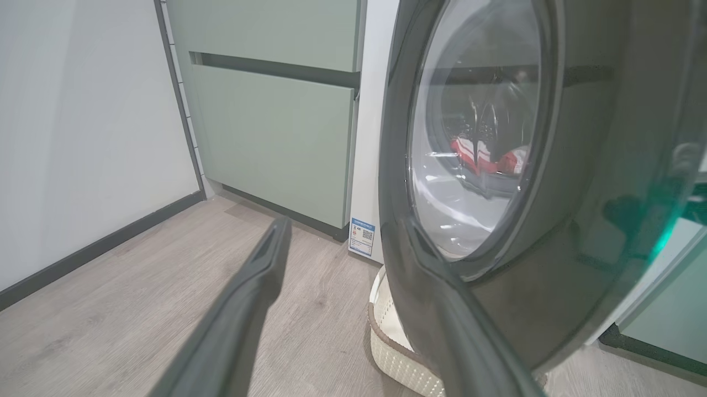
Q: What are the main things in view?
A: Washing machine, green cabinet, basket, wall, floor, gripper
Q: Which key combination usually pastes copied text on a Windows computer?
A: Ctrl+V
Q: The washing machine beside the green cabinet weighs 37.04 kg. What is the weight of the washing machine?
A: 37.04 kg
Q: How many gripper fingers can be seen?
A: There are two gripper fingers in view.
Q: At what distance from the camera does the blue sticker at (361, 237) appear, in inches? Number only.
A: 30.1
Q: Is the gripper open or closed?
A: It is open
